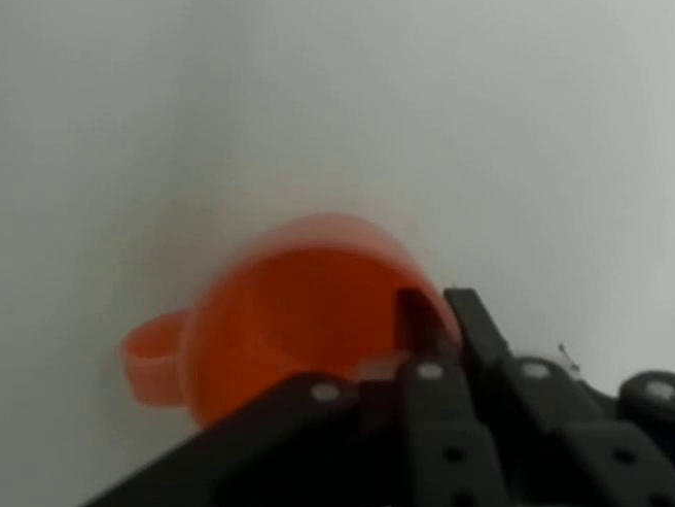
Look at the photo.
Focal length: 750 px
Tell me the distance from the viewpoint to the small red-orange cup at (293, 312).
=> 181 mm
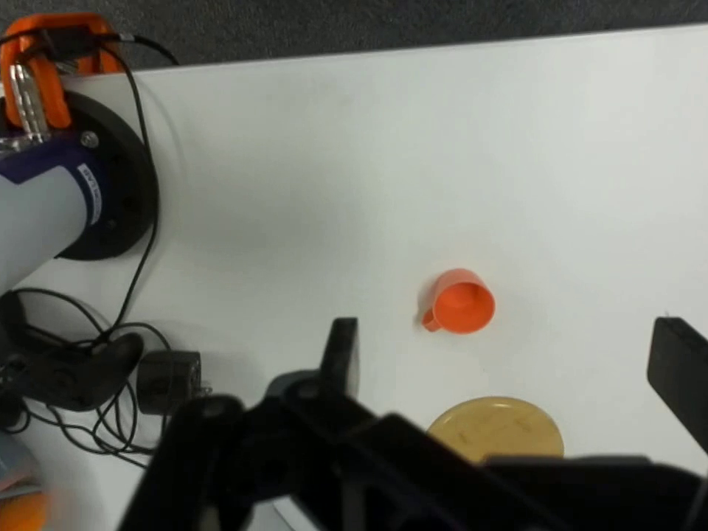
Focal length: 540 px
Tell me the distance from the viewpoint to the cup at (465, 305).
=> 534 mm
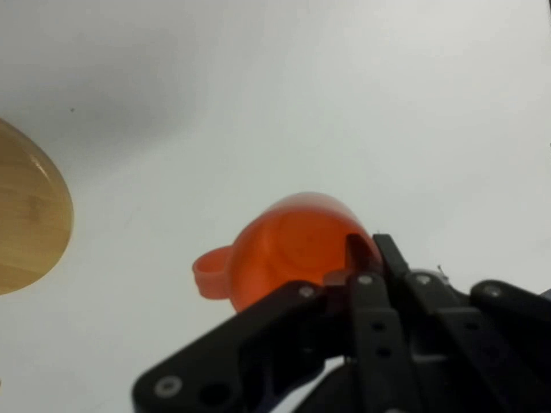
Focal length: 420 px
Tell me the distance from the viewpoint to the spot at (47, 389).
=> 415 mm
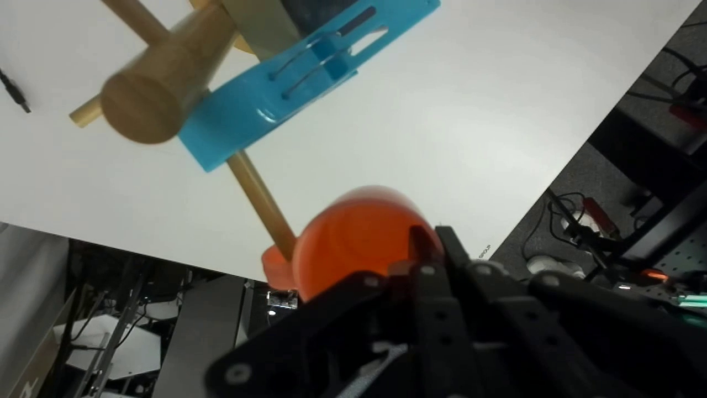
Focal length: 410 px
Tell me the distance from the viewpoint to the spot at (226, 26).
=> 191 mm
